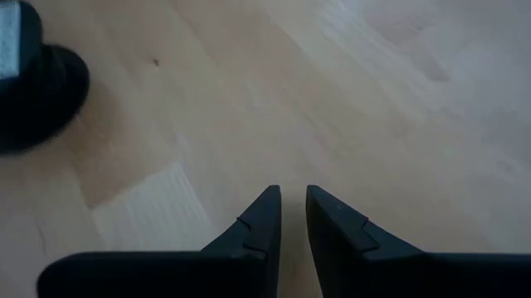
**Question:** What left/right and up/down correction puts the spool at pixel 32,91 dead ahead of the jaws (millimetres)? Use a full sentence.
**Answer:** Relative to where the gripper currently aims, the spool at pixel 32,91 lies 111 millimetres left and 39 millimetres up.

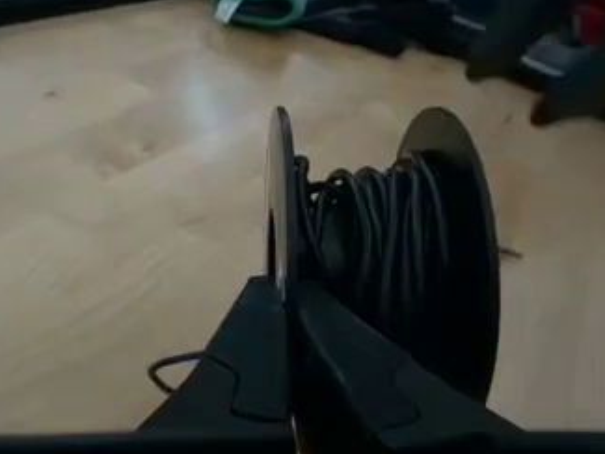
**Question:** What left/right and up/down correction puts the spool at pixel 391,267 dead ahead of the jaws (millimetres)? Use a full sentence.
**Answer:** Relative to where the gripper currently aims, the spool at pixel 391,267 lies 21 millimetres right and 3 millimetres up.

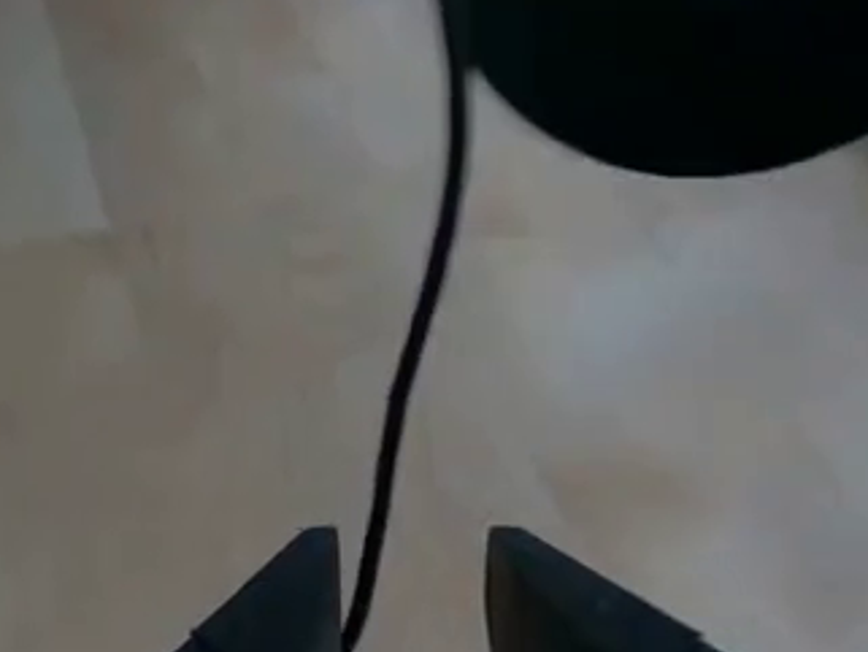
**Question:** What left/right and up/down correction puts the puck at pixel 704,36 dead ahead of the jaws (millimetres)? Use a full sentence.
**Answer:** Relative to where the gripper currently aims, the puck at pixel 704,36 lies 31 millimetres right and 61 millimetres up.

